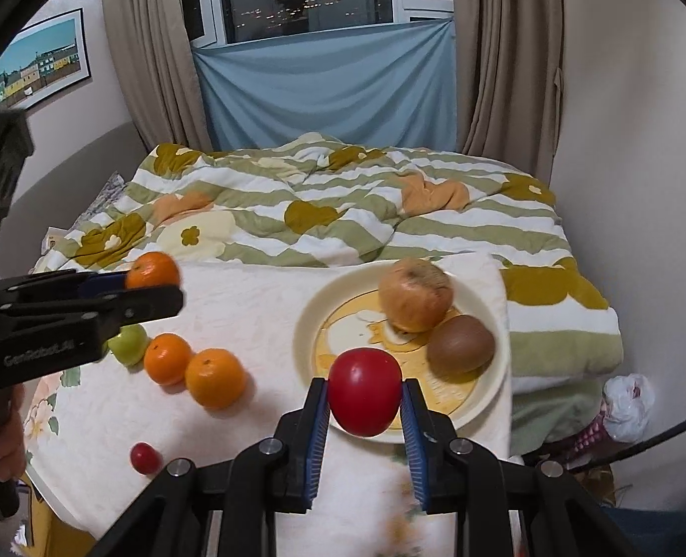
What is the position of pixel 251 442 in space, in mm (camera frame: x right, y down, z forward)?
(-84, 142, 234)

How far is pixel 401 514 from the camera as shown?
6.93 inches

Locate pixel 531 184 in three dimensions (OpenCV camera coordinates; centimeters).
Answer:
(64.7, -34.8, 89.0)

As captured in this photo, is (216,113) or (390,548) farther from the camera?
(216,113)

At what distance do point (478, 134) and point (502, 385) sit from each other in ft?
4.06

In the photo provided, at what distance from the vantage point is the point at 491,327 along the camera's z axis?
0.856 feet

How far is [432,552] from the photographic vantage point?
14.8cm

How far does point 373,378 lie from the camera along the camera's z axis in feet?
0.34

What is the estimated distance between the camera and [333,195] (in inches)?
36.56

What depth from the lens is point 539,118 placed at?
0.97 metres

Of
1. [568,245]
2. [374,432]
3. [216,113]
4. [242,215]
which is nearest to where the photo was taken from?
[374,432]

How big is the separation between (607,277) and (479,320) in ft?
2.40

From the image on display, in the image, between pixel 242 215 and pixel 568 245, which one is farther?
pixel 242 215

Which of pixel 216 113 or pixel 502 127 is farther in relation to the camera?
pixel 216 113

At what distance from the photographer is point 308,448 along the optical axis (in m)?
0.07

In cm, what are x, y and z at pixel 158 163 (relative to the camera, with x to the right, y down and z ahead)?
(-77.2, -50.1, 105.0)

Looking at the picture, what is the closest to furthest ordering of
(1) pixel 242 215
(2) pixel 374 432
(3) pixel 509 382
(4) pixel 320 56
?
(2) pixel 374 432 < (3) pixel 509 382 < (1) pixel 242 215 < (4) pixel 320 56

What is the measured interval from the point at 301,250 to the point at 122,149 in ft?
4.81

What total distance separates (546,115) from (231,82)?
1495 millimetres

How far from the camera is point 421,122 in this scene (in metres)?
1.32

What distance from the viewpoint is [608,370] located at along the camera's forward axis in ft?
1.16

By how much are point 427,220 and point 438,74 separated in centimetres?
88.9

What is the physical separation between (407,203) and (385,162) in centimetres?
29.9
